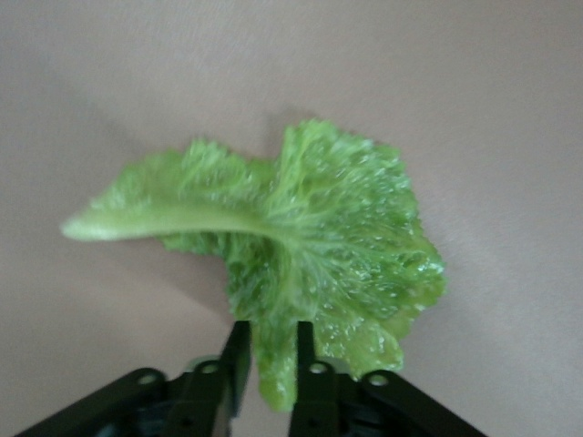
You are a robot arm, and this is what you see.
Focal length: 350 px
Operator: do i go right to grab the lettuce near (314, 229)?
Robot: Yep.
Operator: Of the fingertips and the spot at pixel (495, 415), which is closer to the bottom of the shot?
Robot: The spot at pixel (495, 415).
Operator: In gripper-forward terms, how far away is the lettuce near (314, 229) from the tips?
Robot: Roughly 0.007 meters.
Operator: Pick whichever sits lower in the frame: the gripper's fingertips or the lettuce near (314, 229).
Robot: The gripper's fingertips.
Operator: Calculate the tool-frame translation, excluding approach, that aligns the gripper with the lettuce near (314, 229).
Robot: Right by 0.020 meters; up by 0.058 meters.
